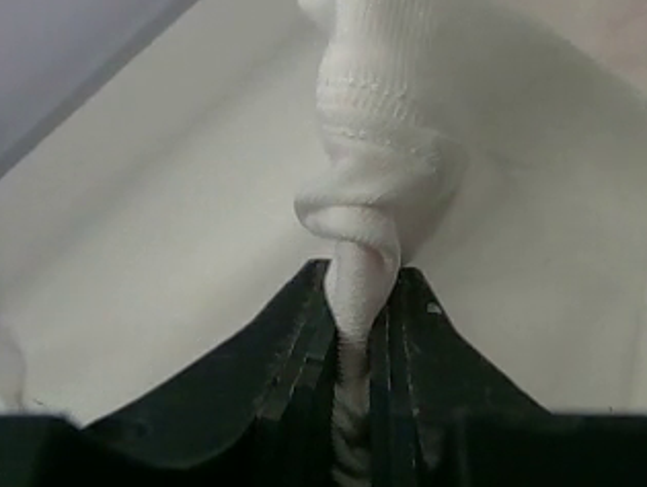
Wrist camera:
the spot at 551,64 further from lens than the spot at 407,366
Yes
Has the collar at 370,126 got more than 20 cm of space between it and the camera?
No
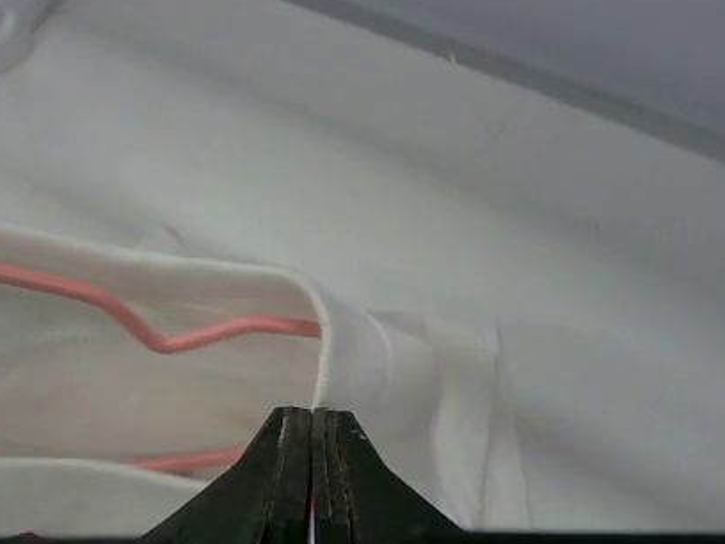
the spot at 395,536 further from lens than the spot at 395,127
No
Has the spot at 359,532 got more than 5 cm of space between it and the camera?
Yes
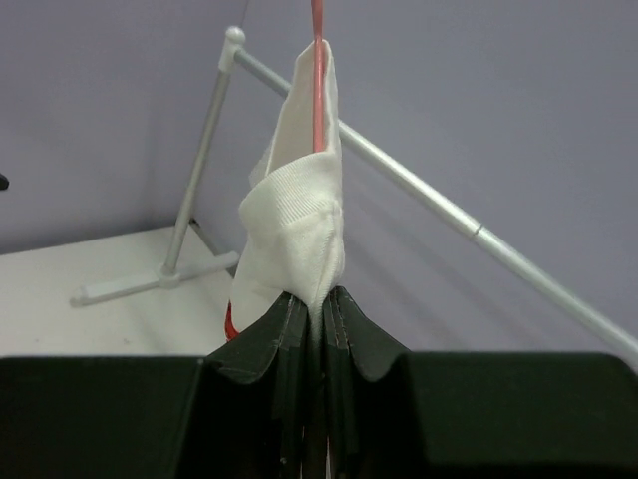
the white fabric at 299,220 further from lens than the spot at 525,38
No
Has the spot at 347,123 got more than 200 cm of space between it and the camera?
No
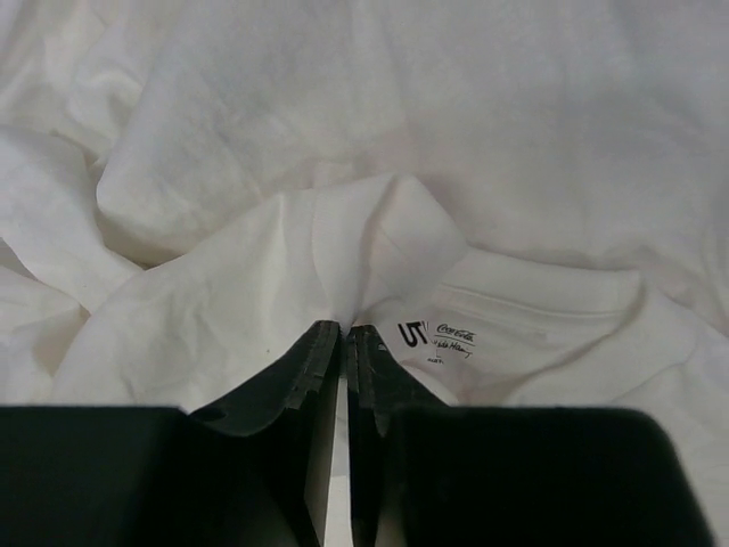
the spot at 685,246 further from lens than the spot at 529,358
No
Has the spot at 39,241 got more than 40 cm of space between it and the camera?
No
